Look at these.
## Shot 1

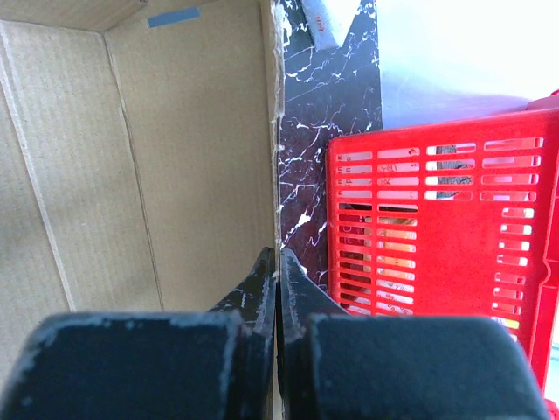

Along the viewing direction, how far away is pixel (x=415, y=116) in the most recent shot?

~600 millimetres

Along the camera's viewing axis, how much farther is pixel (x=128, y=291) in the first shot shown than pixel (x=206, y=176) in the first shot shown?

~26 millimetres

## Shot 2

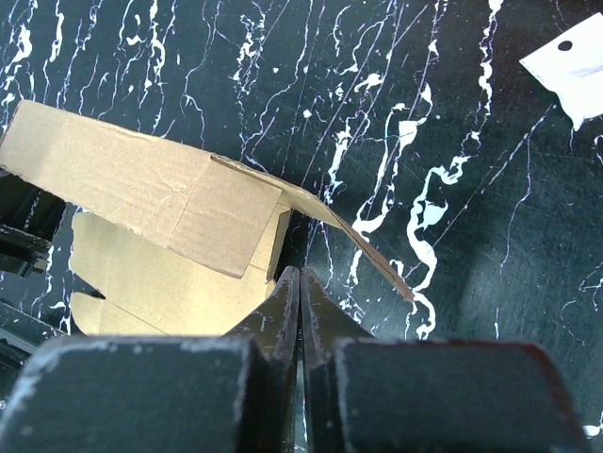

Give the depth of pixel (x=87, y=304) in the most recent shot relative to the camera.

~363 millimetres

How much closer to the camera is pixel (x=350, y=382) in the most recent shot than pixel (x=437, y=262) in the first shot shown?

326 millimetres

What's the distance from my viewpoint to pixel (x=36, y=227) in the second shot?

~260 millimetres

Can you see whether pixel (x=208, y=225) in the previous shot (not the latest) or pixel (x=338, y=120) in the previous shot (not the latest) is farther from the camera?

Pixel (x=338, y=120) in the previous shot (not the latest)

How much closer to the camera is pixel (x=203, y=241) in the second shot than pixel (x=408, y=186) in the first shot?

192 millimetres

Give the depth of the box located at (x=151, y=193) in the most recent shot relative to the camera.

~181 millimetres

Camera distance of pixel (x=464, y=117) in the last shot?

~253 millimetres

